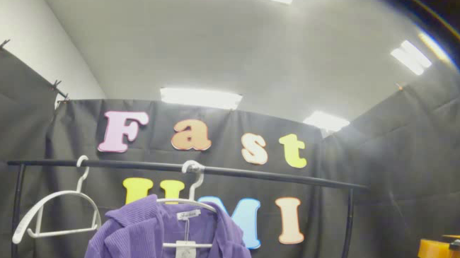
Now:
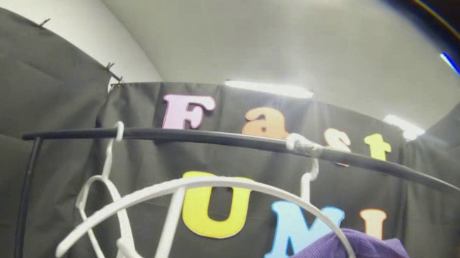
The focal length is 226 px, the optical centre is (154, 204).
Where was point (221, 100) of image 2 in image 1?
[153, 114]
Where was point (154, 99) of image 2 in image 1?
[96, 115]
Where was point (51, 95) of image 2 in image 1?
[9, 116]
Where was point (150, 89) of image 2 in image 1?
[92, 106]
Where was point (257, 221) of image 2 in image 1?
hidden
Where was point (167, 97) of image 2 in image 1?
[107, 113]
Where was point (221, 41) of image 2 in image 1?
[158, 52]
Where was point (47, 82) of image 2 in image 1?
[6, 103]
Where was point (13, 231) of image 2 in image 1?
out of view
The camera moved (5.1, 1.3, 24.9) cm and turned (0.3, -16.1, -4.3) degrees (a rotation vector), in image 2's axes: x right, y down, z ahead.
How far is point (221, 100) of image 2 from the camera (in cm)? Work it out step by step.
Same point in image 1: (153, 114)
Lens distortion: too large to triangulate
Estimated depth ≈ 108.3 cm
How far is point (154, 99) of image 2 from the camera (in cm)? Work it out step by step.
Same point in image 1: (96, 115)
Lens distortion: too large to triangulate
Estimated depth ≈ 118.7 cm
